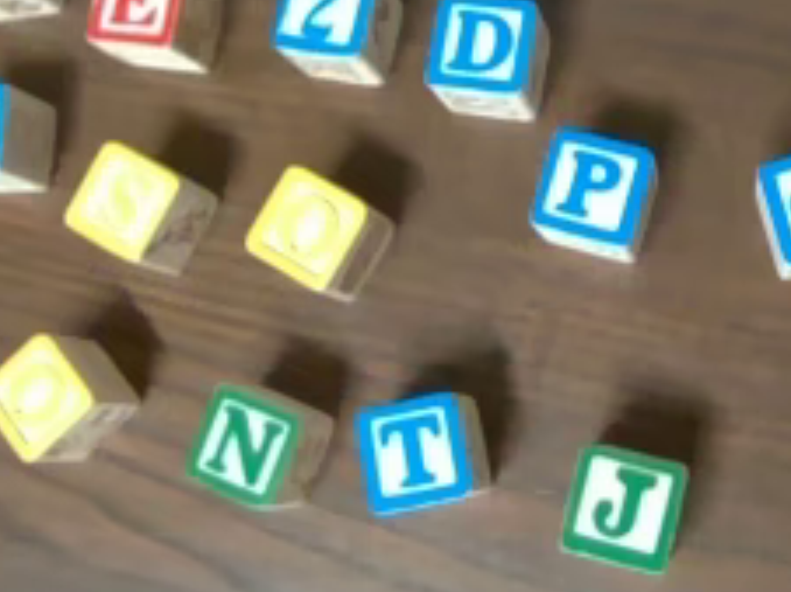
The green-faced block @ [624, 499] is the target; the vertical direction the yellow-lettered cube @ [320, 232] needs to travel in the image is down.
If the robot picked up the yellow-lettered cube @ [320, 232], it would carry it to the green-faced block @ [624, 499] by moving it to the right in the frame.
